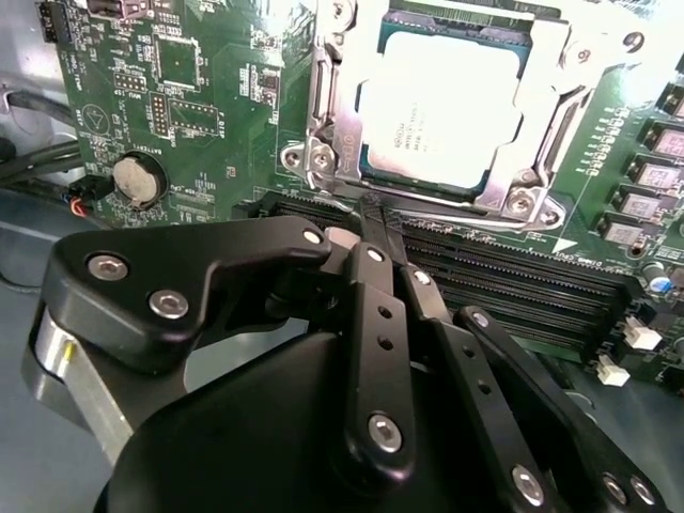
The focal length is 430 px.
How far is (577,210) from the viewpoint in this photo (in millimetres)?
143

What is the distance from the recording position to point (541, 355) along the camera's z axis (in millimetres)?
179

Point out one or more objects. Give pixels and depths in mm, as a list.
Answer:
- round coin battery (140,180): 173 mm
- green motherboard (202,81): 151 mm
- cpu (445,102): 128 mm

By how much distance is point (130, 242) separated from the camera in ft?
0.260

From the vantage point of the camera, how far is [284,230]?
10.8 cm

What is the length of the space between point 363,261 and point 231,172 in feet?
0.272

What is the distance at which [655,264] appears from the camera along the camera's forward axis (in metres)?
0.146

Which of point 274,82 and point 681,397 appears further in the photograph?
point 681,397

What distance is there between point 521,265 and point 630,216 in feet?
0.125

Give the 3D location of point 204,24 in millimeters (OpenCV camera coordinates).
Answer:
(-45, -77, 140)

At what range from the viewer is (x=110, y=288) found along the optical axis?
6.8 centimetres

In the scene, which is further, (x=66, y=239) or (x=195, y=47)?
(x=195, y=47)

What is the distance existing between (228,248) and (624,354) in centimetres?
14.4

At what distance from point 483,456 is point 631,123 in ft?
0.369

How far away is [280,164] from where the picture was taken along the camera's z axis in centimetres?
16.1

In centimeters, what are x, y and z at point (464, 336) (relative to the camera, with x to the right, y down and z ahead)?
(2.9, 1.9, 9.9)

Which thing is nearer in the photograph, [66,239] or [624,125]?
[66,239]

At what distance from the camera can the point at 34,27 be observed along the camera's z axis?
6.69 inches
